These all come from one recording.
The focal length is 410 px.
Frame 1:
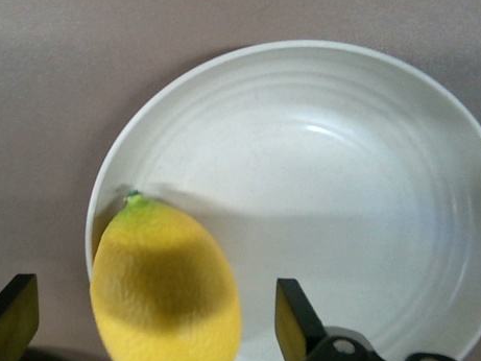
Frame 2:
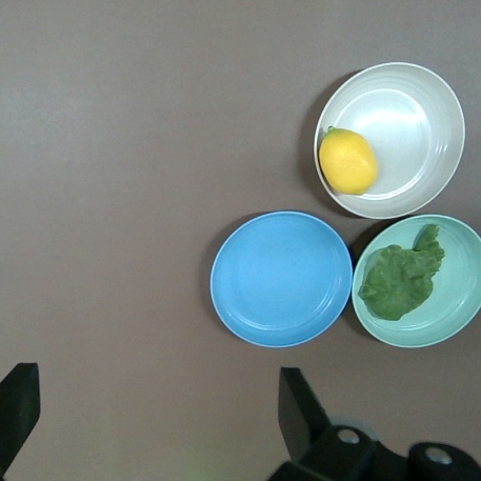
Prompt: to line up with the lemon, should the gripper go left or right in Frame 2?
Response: right

